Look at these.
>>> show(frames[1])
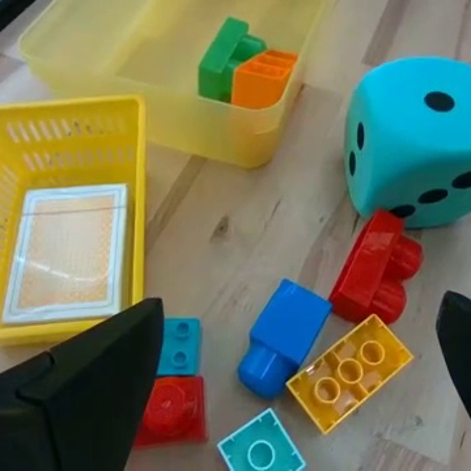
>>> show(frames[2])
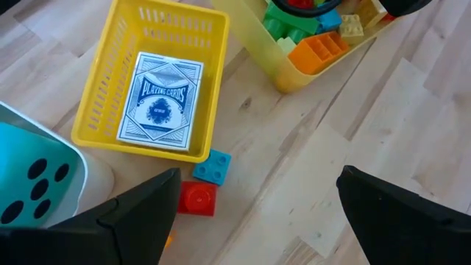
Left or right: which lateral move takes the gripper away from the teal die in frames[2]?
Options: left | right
right
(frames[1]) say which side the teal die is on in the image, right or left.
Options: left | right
right
